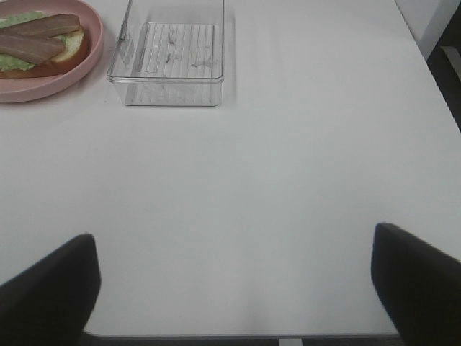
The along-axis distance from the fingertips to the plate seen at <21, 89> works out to 33 centimeters.
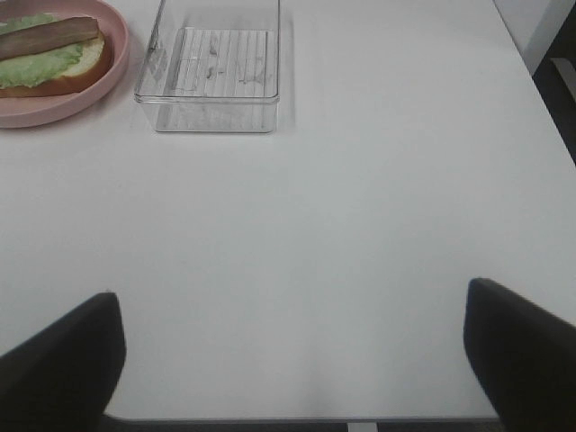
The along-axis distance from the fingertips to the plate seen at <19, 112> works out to 36 centimeters.
